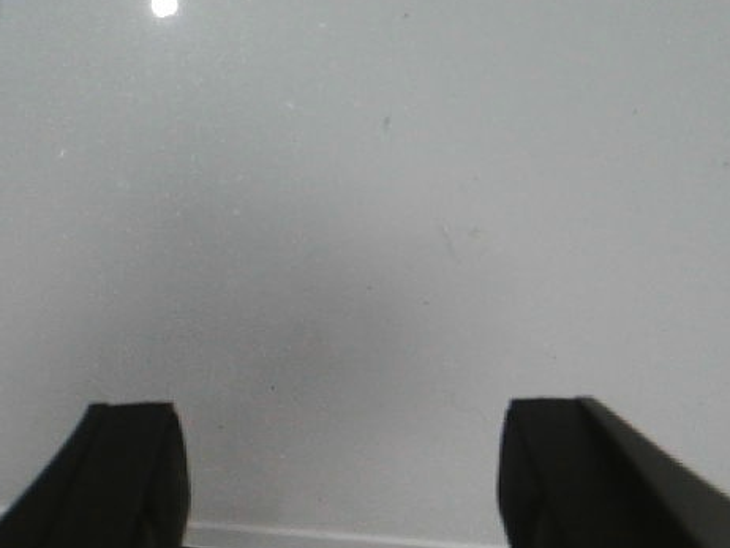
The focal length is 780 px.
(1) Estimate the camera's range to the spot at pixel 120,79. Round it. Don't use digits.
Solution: Thirty-five centimetres.
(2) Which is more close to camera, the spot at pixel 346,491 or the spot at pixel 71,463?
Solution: The spot at pixel 71,463.
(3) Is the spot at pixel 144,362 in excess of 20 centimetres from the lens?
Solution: Yes.
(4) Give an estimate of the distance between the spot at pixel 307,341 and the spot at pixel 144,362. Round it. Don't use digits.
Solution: Seven centimetres.
